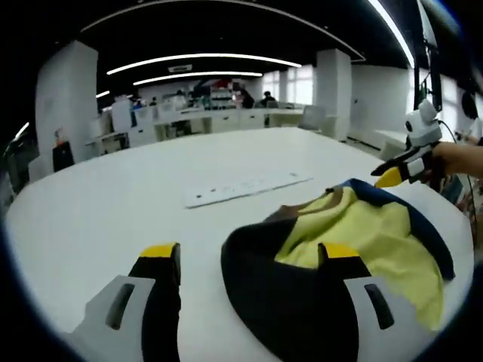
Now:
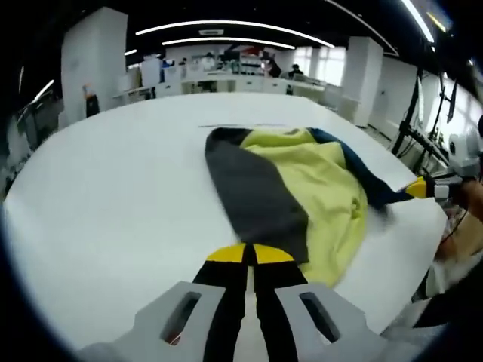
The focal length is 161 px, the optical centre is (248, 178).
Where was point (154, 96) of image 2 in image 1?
[128, 143]
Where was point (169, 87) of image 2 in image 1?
[142, 131]
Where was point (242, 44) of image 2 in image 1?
[210, 78]
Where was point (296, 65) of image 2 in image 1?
[268, 92]
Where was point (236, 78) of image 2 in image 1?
[211, 114]
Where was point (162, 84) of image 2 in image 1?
[135, 129]
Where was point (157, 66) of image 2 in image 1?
[127, 108]
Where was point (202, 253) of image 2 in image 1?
out of view
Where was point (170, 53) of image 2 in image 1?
[141, 93]
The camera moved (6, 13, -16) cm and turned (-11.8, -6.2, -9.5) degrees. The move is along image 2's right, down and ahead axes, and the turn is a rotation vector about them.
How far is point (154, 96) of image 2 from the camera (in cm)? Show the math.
In image 1: (128, 143)
Lens distortion: too large to triangulate
Estimated depth ≈ 186.3 cm
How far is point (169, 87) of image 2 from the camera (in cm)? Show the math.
In image 1: (142, 131)
Lens distortion: too large to triangulate
Estimated depth ≈ 179.9 cm
